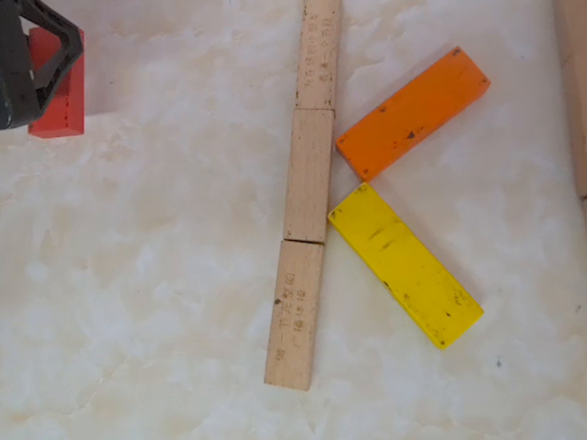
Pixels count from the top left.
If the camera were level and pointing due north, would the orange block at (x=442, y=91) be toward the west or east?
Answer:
east
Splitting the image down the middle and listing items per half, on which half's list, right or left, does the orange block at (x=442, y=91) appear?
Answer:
right
